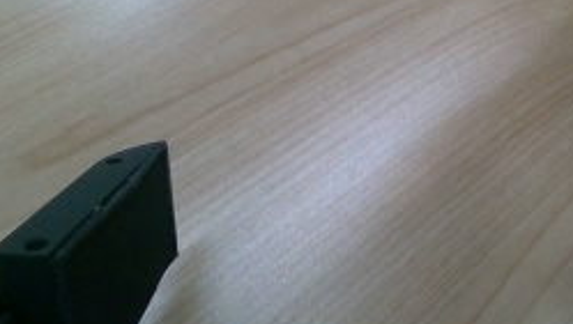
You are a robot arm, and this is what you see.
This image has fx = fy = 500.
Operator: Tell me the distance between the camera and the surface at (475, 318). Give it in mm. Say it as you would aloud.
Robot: one hundred seventeen millimetres
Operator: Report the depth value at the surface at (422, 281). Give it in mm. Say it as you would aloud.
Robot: one hundred twenty-one millimetres
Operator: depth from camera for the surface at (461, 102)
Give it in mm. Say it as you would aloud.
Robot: one hundred forty-four millimetres
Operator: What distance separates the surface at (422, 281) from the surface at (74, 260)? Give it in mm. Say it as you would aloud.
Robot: eighty-two millimetres
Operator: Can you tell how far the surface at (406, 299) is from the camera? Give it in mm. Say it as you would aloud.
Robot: one hundred nineteen millimetres
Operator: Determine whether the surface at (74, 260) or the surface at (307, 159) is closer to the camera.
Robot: the surface at (74, 260)
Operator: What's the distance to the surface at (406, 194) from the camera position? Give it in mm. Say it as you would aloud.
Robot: one hundred thirty-one millimetres
